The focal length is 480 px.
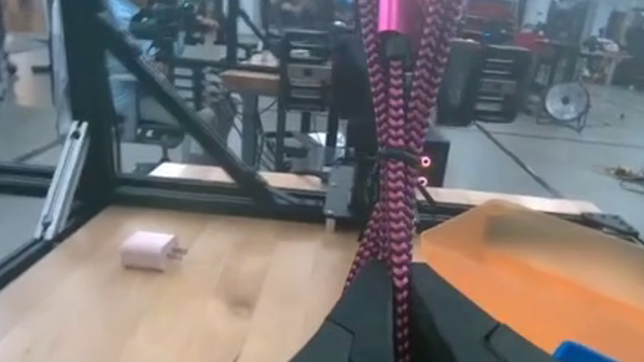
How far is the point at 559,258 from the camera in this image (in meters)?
0.545

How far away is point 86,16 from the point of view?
57.6cm

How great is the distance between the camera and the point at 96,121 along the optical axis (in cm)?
61.9

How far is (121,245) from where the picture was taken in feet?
1.646

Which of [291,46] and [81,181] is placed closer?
[291,46]

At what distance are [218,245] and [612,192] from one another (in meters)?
3.746

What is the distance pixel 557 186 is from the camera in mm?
3474

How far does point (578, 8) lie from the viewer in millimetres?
4206

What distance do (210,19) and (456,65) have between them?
190.1 cm

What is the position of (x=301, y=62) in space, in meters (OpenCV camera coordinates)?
(-0.015, -0.090, 0.376)

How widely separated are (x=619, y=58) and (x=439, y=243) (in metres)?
4.563

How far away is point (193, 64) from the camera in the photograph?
1988mm

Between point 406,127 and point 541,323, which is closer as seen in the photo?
point 406,127

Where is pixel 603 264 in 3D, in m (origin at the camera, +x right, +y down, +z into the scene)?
(0.320, 0.094, 0.514)

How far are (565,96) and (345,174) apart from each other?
439.6 cm

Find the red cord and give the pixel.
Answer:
(394, 122)

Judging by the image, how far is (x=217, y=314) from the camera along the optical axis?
1.445ft

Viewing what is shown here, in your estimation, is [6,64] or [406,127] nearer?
[406,127]
